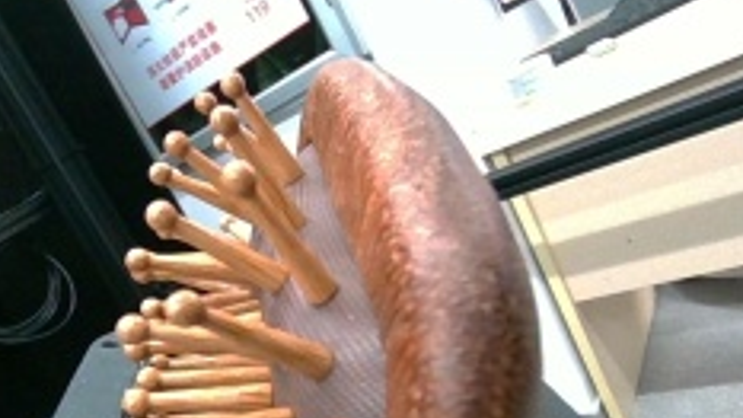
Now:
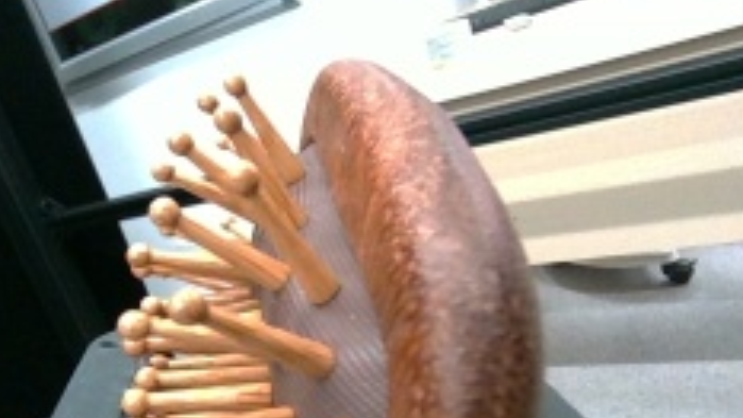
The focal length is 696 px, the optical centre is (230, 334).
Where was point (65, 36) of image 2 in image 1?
[161, 131]
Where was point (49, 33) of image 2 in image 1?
[147, 130]
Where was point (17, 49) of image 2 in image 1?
[121, 149]
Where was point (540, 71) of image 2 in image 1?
[632, 92]
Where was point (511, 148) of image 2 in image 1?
[614, 171]
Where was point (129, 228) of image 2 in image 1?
hidden
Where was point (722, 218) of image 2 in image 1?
out of view
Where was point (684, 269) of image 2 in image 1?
out of view
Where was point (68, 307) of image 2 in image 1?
hidden
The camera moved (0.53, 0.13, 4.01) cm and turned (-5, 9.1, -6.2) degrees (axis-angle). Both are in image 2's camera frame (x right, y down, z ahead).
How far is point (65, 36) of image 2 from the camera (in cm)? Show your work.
In image 1: (161, 131)
Lens distortion: small
With the camera's turn undone = (161, 131) rotated by (5, -9.1, 6.2) degrees = (70, 44)
Parallax in y = 44 - 36 = 8 px, too small to triangulate
Depth ≈ 148.8 cm
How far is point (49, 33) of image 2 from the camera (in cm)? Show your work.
In image 1: (147, 130)
Lens distortion: small
With the camera's turn undone = (147, 130) rotated by (5, -9.1, 6.2) degrees = (55, 40)
Parallax in y = 40 - 33 = 7 px, too small to triangulate
Depth ≈ 149.5 cm
